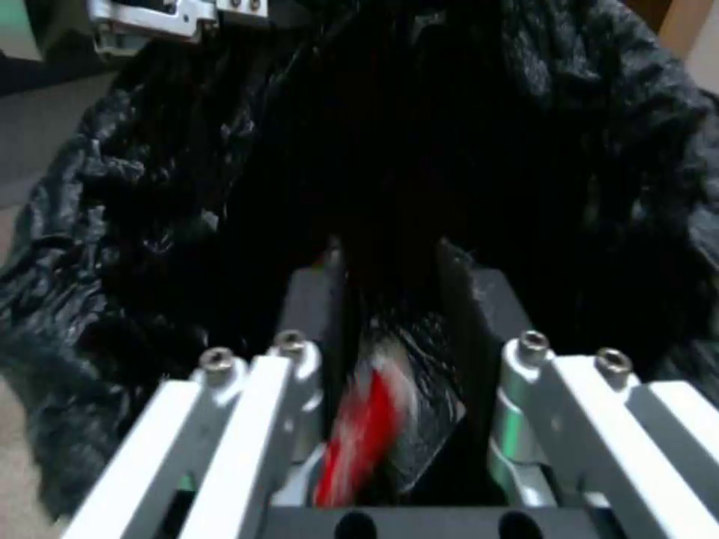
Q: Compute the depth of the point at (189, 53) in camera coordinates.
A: 0.223 m
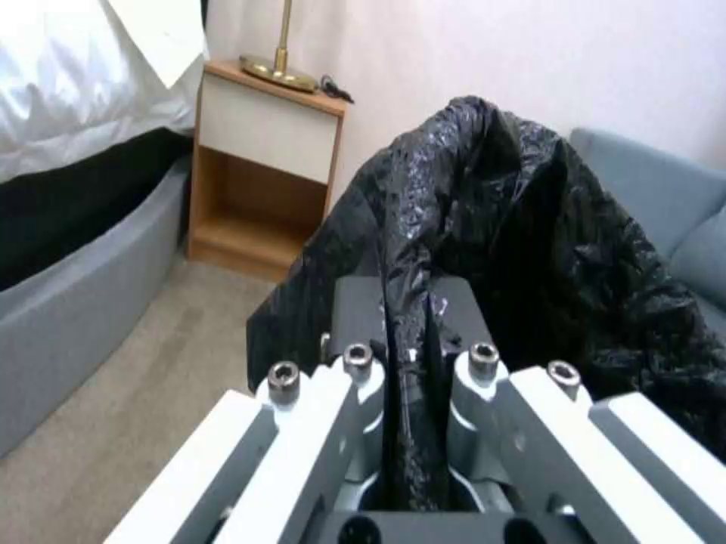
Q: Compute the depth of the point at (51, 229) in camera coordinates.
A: 0.612 m
